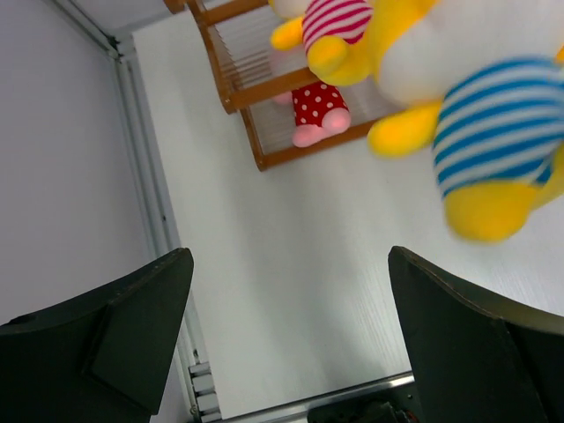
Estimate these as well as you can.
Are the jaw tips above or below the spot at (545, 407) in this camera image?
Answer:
above
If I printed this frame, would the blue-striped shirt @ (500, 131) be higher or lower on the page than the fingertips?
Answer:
higher
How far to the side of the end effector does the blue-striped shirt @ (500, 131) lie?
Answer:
right: 0.102 m
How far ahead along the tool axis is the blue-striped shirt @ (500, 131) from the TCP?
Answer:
about 0.056 m
